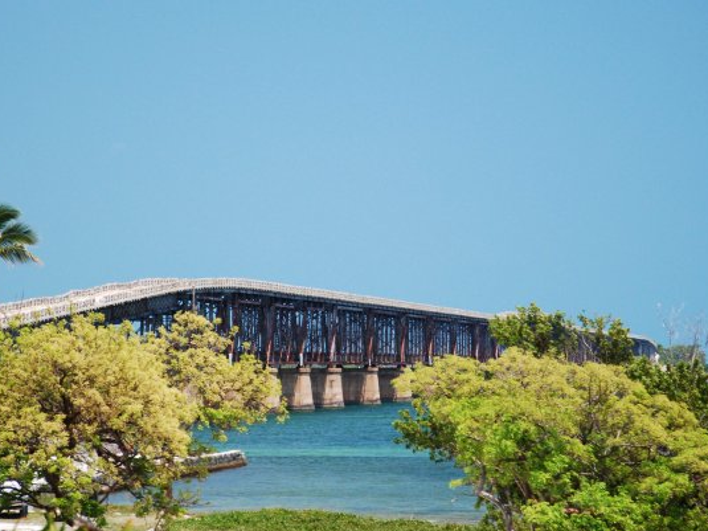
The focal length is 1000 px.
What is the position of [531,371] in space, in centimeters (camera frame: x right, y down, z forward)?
(413, 247, 2341)

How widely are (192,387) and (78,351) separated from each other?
4.84 metres

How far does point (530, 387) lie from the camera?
22559mm

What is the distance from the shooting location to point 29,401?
2052cm

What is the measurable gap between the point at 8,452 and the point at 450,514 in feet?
104

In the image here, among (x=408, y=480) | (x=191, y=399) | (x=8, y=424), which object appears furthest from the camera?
(x=408, y=480)

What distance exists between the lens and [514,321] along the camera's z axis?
101ft

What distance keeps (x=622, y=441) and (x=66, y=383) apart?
38.5ft

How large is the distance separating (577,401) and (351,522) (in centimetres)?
2242

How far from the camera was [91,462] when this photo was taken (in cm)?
2077

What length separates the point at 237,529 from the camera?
3990 centimetres

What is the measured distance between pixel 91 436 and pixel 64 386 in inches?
49.1

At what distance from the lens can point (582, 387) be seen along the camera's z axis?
22.0 m

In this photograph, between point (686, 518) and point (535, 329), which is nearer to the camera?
point (686, 518)

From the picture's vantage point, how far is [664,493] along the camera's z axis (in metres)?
20.2

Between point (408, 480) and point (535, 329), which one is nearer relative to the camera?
point (535, 329)

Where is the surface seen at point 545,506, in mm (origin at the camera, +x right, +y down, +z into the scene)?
(3838, 4821, 20152)

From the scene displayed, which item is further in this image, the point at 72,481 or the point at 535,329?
the point at 535,329

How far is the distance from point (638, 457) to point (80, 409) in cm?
1188

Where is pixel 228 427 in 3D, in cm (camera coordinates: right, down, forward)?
(-314, 403, 2494)

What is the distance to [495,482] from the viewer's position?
23.4 m

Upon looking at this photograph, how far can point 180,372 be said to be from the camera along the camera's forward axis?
24.3m

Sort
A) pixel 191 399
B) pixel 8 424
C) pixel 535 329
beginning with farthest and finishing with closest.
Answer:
pixel 535 329 → pixel 191 399 → pixel 8 424
